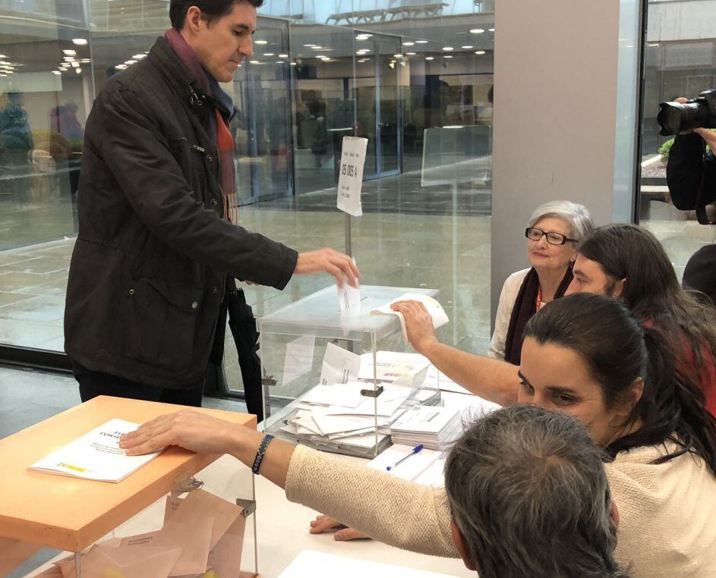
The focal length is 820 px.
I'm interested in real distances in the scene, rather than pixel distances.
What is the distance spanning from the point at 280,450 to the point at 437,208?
2646 mm

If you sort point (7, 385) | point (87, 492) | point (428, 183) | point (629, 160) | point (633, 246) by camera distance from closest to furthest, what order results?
point (87, 492) < point (633, 246) < point (629, 160) < point (428, 183) < point (7, 385)

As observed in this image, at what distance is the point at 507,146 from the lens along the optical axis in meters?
3.06

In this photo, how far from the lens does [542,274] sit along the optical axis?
2.68 meters

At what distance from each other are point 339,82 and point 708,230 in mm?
1753

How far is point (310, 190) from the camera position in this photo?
4168mm

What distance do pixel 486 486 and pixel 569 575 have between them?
121 millimetres

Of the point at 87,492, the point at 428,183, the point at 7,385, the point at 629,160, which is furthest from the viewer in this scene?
the point at 7,385

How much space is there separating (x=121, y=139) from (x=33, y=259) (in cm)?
347

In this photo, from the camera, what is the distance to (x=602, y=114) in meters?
2.89

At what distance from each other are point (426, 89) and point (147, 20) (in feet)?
5.09

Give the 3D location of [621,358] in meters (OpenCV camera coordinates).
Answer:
(0.43, 0.11, 1.36)

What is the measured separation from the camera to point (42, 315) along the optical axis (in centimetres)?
507

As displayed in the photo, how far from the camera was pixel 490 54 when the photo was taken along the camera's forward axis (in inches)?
136

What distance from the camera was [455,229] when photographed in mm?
3764

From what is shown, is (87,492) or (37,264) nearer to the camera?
(87,492)

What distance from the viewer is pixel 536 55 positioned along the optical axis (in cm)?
294

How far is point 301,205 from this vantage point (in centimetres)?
422

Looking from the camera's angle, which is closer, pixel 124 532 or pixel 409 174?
pixel 124 532

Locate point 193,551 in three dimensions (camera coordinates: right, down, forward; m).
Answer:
(-0.25, 0.39, 1.23)

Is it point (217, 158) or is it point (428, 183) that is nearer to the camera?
point (217, 158)

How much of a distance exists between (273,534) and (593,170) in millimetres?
1925

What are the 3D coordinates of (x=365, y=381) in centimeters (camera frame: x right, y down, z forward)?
(2, 23, 199)
